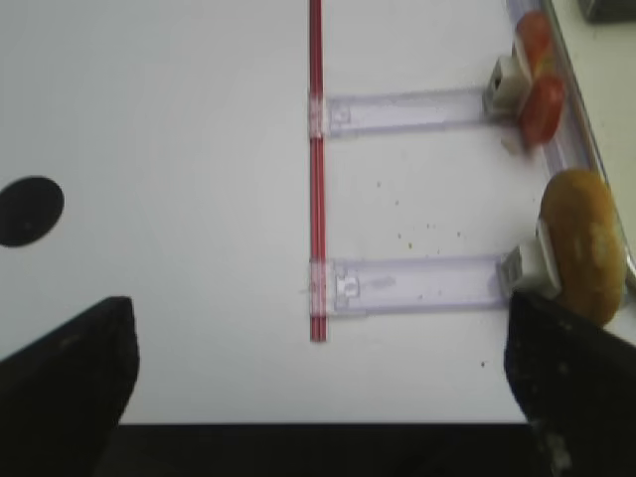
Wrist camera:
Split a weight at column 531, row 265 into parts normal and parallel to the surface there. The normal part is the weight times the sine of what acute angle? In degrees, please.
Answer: Around 76°.
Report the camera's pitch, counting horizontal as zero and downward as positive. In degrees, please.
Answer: Around 67°.
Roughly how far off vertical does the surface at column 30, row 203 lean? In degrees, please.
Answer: Around 89°.
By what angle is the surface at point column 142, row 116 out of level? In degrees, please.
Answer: Around 0°.
